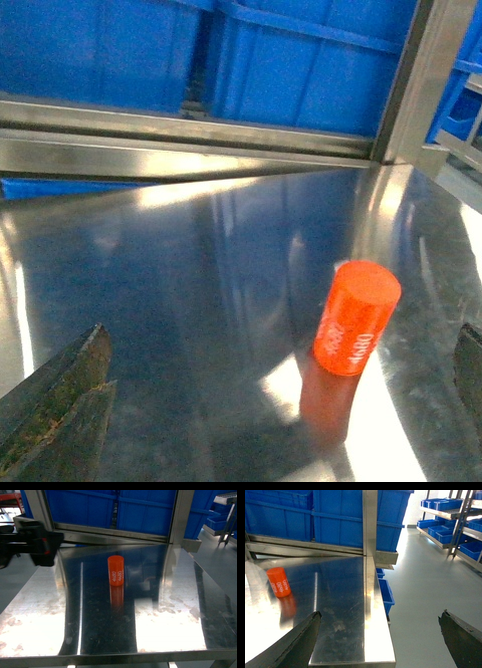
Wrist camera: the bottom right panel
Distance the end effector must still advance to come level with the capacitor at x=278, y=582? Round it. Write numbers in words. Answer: thirty centimetres
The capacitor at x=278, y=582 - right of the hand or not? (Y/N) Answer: N
